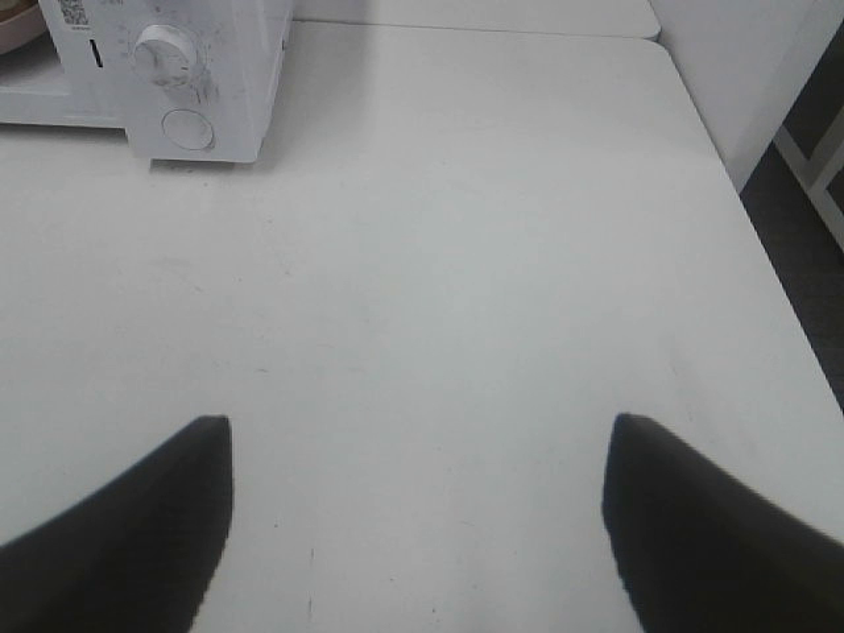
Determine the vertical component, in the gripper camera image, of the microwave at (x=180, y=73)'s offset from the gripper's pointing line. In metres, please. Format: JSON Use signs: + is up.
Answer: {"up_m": 0.051}
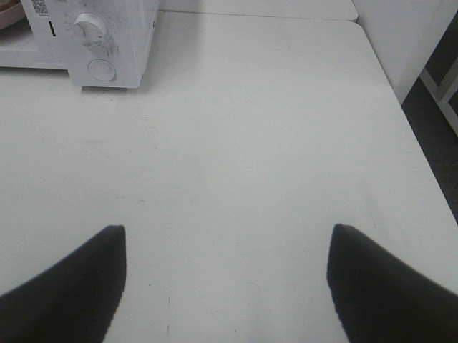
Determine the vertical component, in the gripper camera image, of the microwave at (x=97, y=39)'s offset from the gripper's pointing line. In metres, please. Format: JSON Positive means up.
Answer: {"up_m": 0.051}
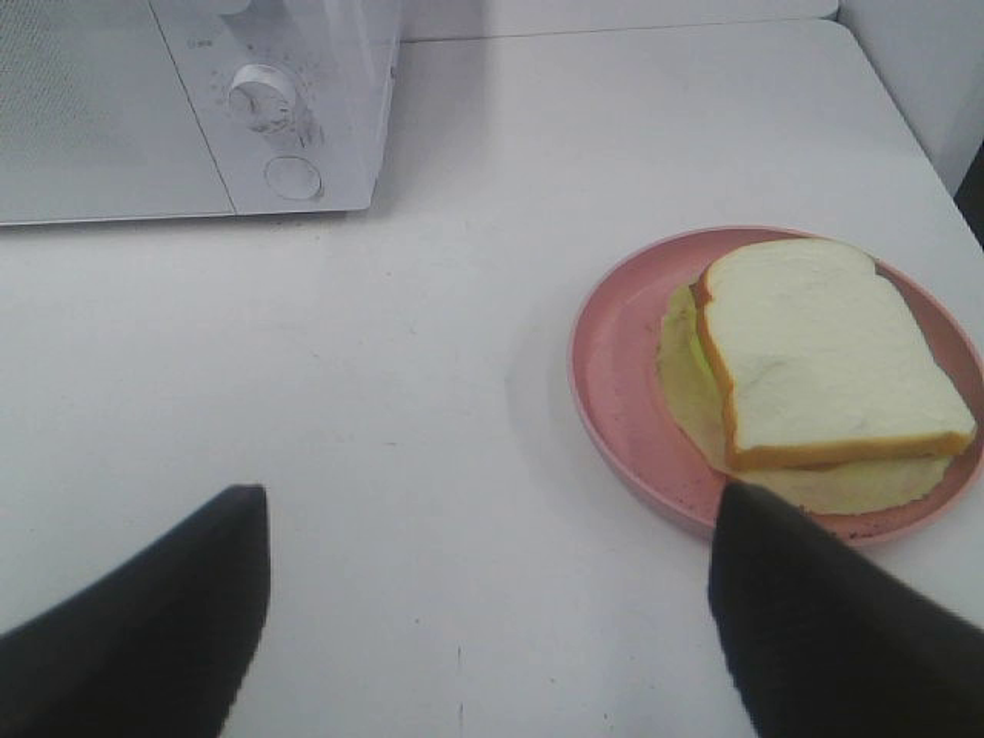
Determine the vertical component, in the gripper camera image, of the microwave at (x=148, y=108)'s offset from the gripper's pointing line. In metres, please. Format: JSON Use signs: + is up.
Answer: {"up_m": 0.036}
